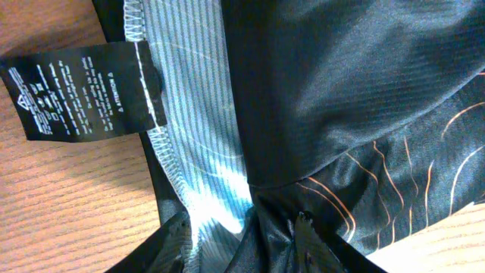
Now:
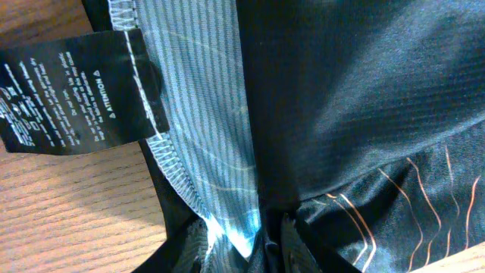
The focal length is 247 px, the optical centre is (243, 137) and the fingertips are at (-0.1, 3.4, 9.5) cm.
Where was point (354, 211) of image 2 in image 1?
[332, 195]
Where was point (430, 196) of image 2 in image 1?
[395, 180]
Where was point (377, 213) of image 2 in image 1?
[354, 196]
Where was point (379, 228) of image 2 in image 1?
[355, 211]
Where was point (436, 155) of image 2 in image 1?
[397, 144]
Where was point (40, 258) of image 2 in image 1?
[55, 241]
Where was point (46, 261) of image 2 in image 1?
[60, 244]
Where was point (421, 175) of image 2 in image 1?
[386, 162]
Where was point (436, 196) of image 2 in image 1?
[399, 179]
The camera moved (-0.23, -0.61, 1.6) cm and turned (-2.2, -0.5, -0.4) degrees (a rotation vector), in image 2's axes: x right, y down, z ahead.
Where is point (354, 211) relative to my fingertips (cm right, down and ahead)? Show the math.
Match in image 1: (332, 195)
Lens distortion: small
Corrected for the turn = (332, 195) rotated by (2.2, 0.5, 0.4) degrees = (333, 186)
Shift in y = 186 - 211 = -25 px
Pixels from centre = 186 - 137 = 49 px
Depth = (focal length * move down - pixels from centre * move ahead) / shift = (247 * (-0.61) - 49 * 1.6) / (-25) = (-150.67 - 78.4) / (-25) = -229.07 / (-25) = 9.2 cm
Right of the camera = (x - centre x) * depth / focal length = (354 - 243) * 9.2 / 247 = 4.1 cm
Down from the camera = (y - centre y) * depth / focal length = (211 - 137) * 9.2 / 247 = 2.8 cm
From the fingertips = (right, down, depth) - fingertips = (4.1, 2.8, 9.2) - (-0.1, 3.4, 9.5) = (4.2, -0.6, -0.3) cm
Would the fingertips close on that exact spot? maybe
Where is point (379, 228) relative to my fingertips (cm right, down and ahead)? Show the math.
Match in image 1: (355, 211)
Lens distortion: small
Corrected for the turn = (355, 211) rotated by (2.2, 0.5, 0.4) degrees = (356, 202)
Shift in y = 202 - 228 = -26 px
Pixels from centre = 202 - 137 = 65 px
Depth = (focal length * move down - pixels from centre * move ahead) / shift = (247 * (-0.61) - 65 * 1.6) / (-26) = (-150.67 - 104) / (-26) = -254.67 / (-26) = 9.8 cm
Right of the camera = (x - centre x) * depth / focal length = (379 - 243) * 9.8 / 247 = 5.4 cm
Down from the camera = (y - centre y) * depth / focal length = (228 - 137) * 9.8 / 247 = 3.6 cm
From the fingertips = (right, down, depth) - fingertips = (5.4, 3.6, 9.8) - (-0.1, 3.4, 9.5) = (5.5, 0.2, 0.3) cm
Would the fingertips close on that exact spot? no
